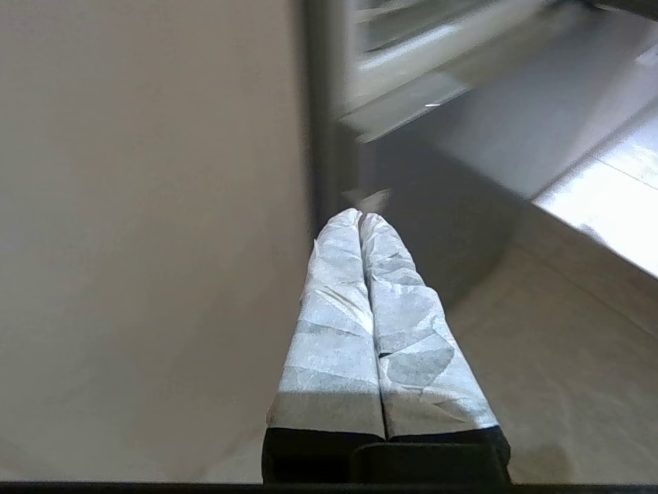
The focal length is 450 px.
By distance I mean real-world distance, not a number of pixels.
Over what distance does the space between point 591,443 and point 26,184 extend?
48.44 inches

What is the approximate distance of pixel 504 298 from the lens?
1.294 meters

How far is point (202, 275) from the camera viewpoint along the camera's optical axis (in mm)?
636

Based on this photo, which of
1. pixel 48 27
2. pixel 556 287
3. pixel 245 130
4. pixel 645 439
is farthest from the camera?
pixel 556 287

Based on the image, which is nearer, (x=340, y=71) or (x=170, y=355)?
(x=340, y=71)

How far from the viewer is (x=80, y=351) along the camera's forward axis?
1.888ft

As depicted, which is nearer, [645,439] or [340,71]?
[340,71]

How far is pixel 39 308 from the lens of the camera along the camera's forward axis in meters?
0.496

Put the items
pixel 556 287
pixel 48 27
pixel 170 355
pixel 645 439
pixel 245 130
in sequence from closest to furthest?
pixel 48 27 → pixel 245 130 → pixel 170 355 → pixel 645 439 → pixel 556 287

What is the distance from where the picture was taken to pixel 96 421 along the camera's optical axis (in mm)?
688

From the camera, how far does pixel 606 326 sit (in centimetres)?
122.8

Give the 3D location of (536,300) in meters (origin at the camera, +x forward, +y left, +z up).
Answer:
(1.286, -0.593, -0.152)

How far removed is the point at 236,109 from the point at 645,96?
5.435 ft

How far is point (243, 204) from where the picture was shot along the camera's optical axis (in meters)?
0.602

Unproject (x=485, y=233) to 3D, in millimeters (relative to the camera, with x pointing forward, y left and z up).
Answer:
(1056, -367, 32)

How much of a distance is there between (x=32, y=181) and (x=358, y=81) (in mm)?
387

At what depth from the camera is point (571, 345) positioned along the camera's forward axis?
120.2 cm

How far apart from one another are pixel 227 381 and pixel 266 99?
56.8cm

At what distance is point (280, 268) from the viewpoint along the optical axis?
75.0 centimetres

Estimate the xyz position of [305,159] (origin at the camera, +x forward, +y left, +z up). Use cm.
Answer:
(63.1, 3.3, 12.3)

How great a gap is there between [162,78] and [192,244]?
0.226m

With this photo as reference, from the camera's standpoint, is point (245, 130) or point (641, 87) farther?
point (641, 87)

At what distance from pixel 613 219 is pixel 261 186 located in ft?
4.378
